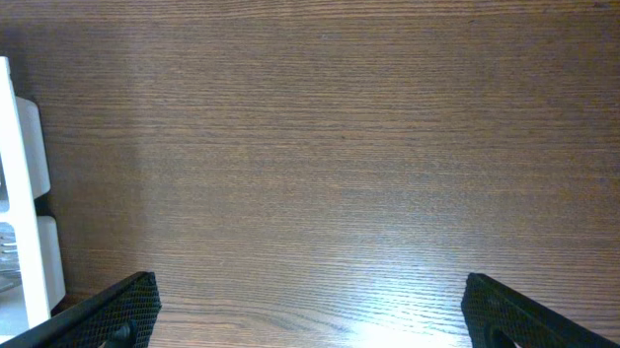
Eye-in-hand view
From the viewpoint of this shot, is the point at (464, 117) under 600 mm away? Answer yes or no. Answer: yes
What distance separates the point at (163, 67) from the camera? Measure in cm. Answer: 26.9 cm
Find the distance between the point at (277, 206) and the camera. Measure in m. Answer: 0.280 m
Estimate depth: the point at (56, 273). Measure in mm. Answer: 284 mm
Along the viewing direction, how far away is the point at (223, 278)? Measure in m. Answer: 0.292 m
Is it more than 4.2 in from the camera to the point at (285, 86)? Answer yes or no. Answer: yes
